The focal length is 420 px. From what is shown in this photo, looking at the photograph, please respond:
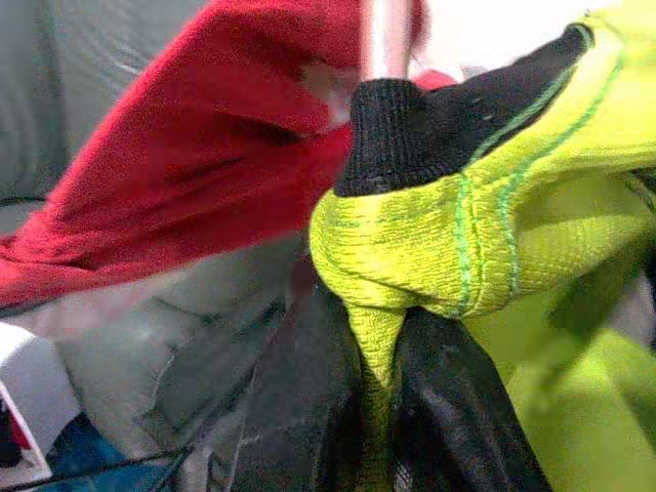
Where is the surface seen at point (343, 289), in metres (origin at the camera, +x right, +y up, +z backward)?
(0.002, -0.007, -0.069)

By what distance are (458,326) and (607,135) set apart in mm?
43

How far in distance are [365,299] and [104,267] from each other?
248mm

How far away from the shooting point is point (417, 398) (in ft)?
0.20

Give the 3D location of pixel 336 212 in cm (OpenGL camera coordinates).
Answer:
(0.1, 0.5, -6.8)

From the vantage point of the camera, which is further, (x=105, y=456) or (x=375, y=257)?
(x=105, y=456)

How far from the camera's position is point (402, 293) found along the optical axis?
0.07m

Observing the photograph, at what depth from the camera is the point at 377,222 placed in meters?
0.06

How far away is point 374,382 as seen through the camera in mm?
70

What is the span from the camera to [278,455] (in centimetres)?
5.6

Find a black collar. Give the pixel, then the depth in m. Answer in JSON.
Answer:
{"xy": [431, 128], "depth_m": 0.071}

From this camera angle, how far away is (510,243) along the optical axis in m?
0.07

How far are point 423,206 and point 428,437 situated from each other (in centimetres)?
3.4

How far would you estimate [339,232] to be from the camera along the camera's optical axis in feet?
0.22

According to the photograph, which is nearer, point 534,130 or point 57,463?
point 534,130

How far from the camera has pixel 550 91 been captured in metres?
0.07

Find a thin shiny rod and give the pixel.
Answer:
[384, 37]

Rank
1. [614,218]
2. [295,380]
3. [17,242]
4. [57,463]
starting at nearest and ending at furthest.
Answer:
[295,380] → [614,218] → [17,242] → [57,463]

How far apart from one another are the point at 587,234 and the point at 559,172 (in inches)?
0.80
